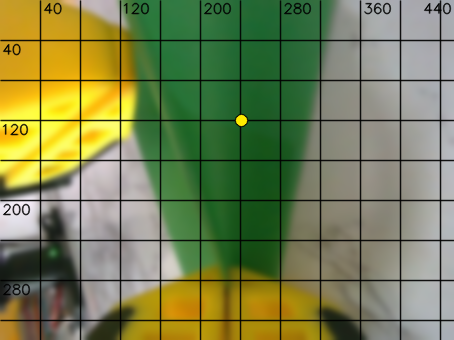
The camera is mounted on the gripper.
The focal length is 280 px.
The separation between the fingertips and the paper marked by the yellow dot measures 2.1 in.
